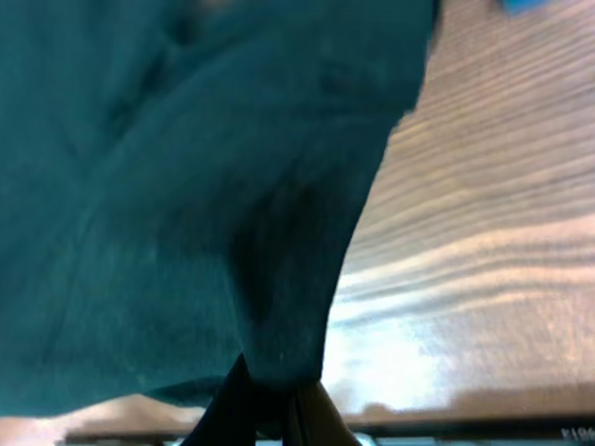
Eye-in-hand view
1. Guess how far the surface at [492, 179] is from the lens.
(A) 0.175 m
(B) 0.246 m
(B) 0.246 m
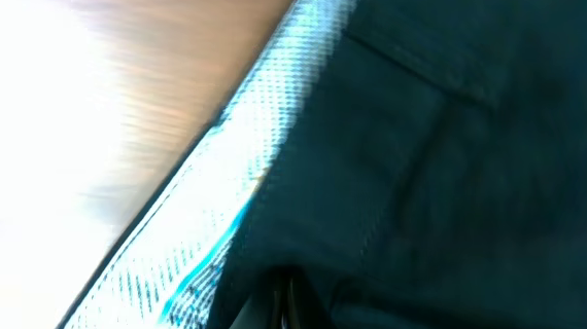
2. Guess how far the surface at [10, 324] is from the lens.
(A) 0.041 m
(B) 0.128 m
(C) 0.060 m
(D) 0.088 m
(D) 0.088 m
